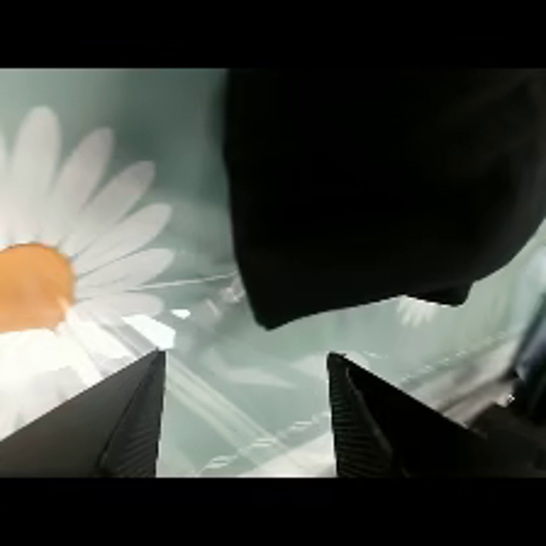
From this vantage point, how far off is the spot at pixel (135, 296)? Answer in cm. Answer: 22.2
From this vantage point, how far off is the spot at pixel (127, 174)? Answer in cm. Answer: 20.0
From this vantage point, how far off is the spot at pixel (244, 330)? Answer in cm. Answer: 28.0
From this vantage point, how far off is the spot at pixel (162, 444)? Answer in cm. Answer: 26.9
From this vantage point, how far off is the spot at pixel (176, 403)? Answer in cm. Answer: 26.5
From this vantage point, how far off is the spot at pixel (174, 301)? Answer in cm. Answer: 23.8
